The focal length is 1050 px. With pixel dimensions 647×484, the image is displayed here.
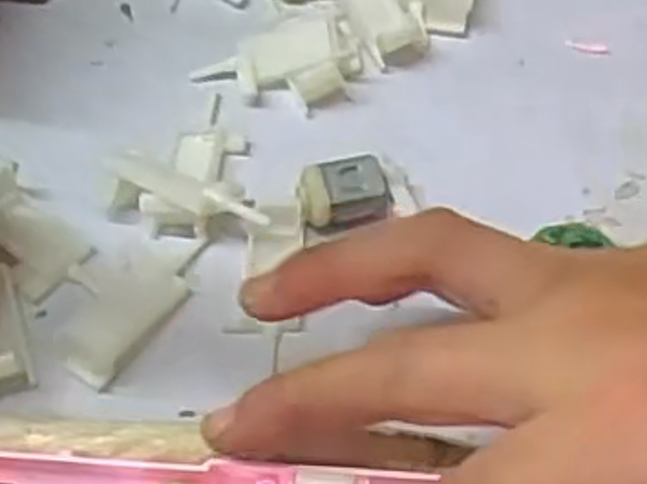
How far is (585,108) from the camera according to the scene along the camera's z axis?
0.366 meters

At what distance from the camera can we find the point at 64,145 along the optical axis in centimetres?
37.0

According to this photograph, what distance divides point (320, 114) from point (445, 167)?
0.158 feet

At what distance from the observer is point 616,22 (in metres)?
0.382

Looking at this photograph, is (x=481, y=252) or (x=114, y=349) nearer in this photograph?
(x=481, y=252)

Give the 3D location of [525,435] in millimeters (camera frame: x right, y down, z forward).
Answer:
(44, 42, 227)

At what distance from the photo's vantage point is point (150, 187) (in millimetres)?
334

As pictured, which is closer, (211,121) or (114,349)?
(114,349)

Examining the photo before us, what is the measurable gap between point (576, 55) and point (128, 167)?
0.537ft

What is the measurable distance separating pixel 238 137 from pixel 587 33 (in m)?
0.134

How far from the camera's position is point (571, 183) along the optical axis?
0.351m

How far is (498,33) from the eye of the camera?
38.1 centimetres

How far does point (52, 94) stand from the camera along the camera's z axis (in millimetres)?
378

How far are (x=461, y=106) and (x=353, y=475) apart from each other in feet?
0.509

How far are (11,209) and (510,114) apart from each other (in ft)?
0.557

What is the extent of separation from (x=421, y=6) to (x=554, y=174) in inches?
3.22

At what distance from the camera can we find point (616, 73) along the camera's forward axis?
37.3 centimetres

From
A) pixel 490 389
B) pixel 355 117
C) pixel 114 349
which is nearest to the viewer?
pixel 490 389

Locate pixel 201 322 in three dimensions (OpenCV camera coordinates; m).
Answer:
(-0.038, 0.025, 0.335)

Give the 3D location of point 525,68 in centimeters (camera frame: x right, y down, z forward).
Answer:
(7.3, -6.2, 37.5)

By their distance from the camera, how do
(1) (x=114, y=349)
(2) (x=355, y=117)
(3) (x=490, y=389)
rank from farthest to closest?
1. (2) (x=355, y=117)
2. (1) (x=114, y=349)
3. (3) (x=490, y=389)

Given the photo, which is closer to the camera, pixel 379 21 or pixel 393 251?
pixel 393 251

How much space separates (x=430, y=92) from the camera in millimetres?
371
